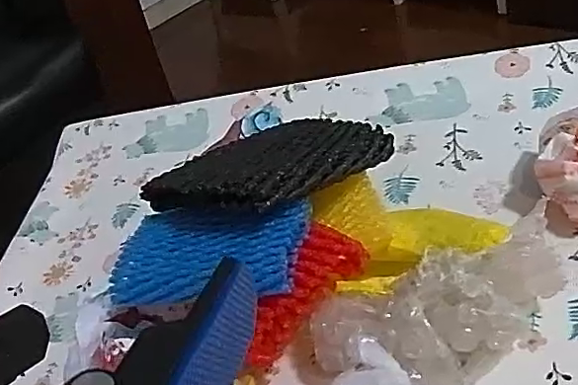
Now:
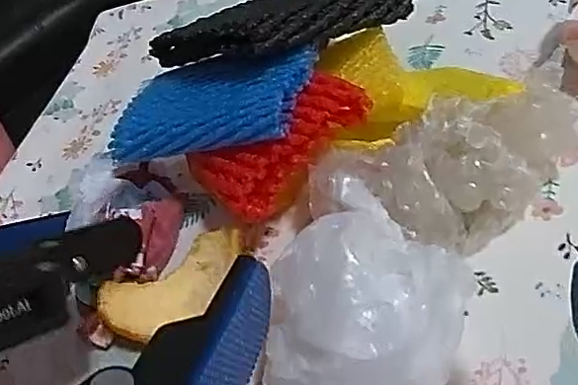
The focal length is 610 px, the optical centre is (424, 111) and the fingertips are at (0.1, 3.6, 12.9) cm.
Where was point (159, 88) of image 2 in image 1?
[154, 234]
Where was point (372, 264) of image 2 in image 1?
out of view
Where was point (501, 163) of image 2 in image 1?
[495, 310]
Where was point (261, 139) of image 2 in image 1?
[268, 294]
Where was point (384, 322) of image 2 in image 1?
out of view
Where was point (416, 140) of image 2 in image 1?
[415, 291]
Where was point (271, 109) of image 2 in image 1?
[277, 266]
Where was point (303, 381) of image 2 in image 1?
out of view
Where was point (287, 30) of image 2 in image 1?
[285, 187]
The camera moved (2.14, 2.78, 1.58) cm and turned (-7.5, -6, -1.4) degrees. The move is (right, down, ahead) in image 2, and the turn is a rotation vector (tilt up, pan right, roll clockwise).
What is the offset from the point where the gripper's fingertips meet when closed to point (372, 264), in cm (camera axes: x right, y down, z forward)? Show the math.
Same point in image 1: out of view, so can't triangulate
Depth by eye: about 14.9 cm
Right of the camera = (x - centre x) * depth / focal length = (372 - 424) * 14.9 / 610 = -1.3 cm
Down from the camera = (y - centre y) * depth / focal length = (264 - 111) * 14.9 / 610 = 3.7 cm
From the fingertips = (right, down, depth) - fingertips = (-1.3, 3.7, 14.9) - (0.1, 3.6, 12.9) = (-1.4, 0.1, 2.0) cm
Would the fingertips close on that exact spot? no
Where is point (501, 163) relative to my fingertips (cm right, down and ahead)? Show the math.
Same point in image 1: (495, 310)
Lens distortion: too large to triangulate
Depth by eye: about 19.9 cm
Right of the camera = (x - centre x) * depth / focal length = (501 - 424) * 19.9 / 610 = 2.5 cm
Down from the camera = (y - centre y) * depth / focal length = (163 - 111) * 19.9 / 610 = 1.7 cm
From the fingertips = (right, down, depth) - fingertips = (2.5, 1.7, 19.9) - (0.1, 3.6, 12.9) = (2.4, -1.9, 7.0) cm
Would the fingertips close on that exact spot? no
